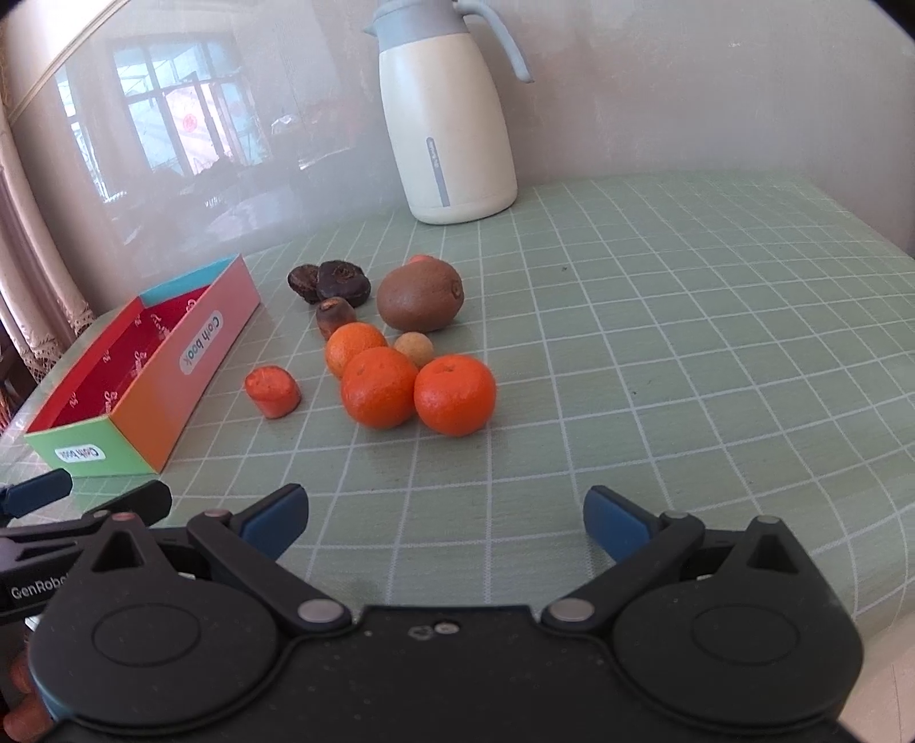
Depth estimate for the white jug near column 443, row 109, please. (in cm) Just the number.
36.5

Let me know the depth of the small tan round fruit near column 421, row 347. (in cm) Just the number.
24.8

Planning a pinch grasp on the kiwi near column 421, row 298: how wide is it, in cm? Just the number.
5.9

